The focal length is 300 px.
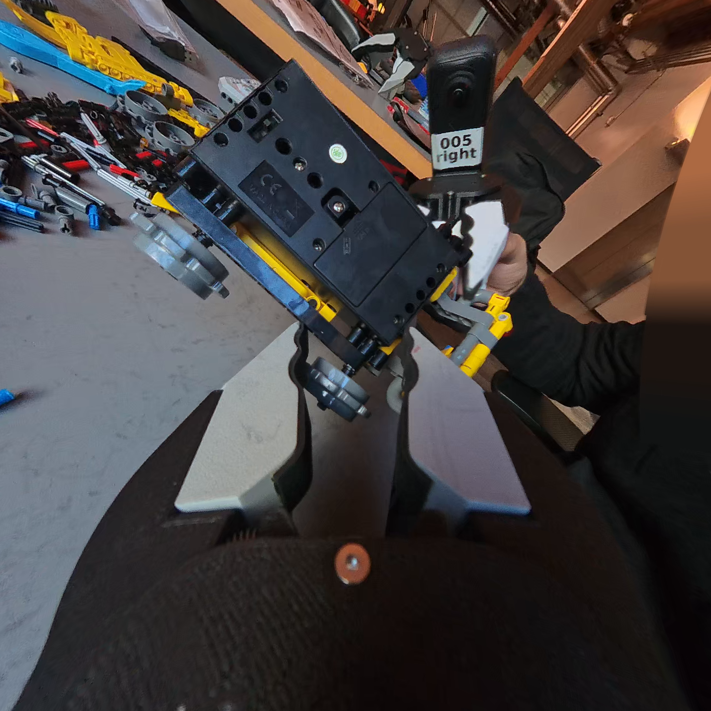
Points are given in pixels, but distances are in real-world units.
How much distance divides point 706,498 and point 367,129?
2.002 feet

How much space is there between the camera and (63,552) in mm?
100

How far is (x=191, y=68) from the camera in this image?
38.3 cm

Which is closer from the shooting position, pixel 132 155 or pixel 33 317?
pixel 33 317

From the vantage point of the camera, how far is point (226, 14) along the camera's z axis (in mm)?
475

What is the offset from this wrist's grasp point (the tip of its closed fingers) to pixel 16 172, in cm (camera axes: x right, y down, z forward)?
(-19.1, -8.9, 1.6)

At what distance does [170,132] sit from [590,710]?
374 mm

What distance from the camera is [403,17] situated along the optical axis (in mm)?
4296

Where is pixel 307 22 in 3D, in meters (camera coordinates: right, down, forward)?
(-0.078, -0.544, 0.487)

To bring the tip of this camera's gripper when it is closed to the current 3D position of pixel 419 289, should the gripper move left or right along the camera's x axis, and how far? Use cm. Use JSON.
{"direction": "right", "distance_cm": 2.8}

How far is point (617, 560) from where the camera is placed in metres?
0.05

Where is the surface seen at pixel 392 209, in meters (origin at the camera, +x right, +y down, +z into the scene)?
(0.015, -0.060, 0.123)

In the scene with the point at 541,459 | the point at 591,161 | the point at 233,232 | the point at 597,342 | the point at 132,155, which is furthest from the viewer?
the point at 591,161

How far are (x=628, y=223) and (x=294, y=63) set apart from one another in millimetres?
6065

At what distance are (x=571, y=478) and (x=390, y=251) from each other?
3.83 inches

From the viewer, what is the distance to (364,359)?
0.13m

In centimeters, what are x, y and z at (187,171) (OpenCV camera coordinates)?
(-5.9, -6.5, 10.5)

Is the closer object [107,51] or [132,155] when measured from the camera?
[132,155]

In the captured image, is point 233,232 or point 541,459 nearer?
point 541,459

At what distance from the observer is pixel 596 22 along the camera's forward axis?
2.43 meters

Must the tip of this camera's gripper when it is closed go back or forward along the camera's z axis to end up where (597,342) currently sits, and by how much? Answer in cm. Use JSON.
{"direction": "forward", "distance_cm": 23.6}

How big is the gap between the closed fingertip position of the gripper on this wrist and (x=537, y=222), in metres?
1.01

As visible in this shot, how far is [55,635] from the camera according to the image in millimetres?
46

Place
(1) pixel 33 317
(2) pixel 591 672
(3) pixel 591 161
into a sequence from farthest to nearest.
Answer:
(3) pixel 591 161
(1) pixel 33 317
(2) pixel 591 672

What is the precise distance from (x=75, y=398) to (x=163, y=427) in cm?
3.5

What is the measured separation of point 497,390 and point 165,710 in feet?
1.53

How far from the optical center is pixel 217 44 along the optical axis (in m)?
0.52
